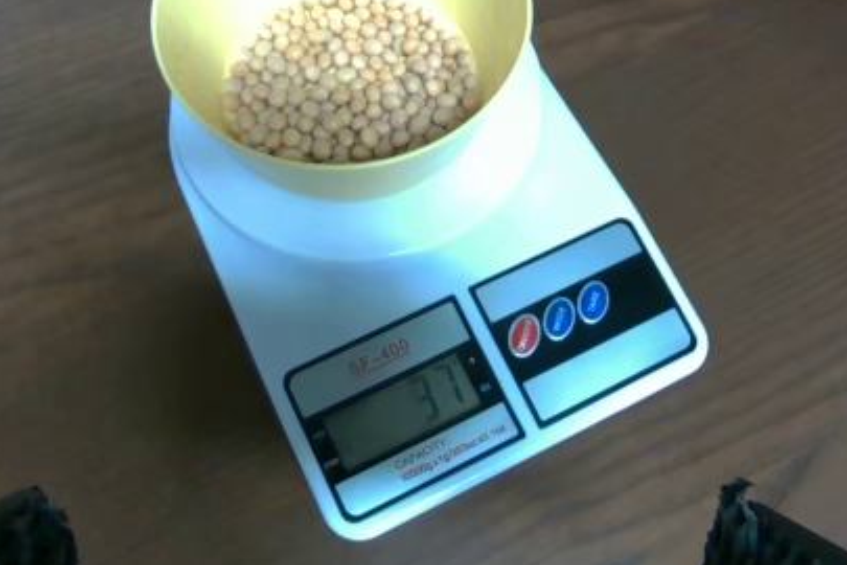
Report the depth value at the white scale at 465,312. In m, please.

About 0.242 metres from the camera.

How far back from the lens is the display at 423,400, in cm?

23.4 centimetres from the camera.

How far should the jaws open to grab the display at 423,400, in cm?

Approximately 2.0 centimetres.

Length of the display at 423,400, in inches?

I'd guess 2.0 inches.

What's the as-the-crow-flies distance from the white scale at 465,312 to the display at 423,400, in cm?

Close to 3.5 centimetres.

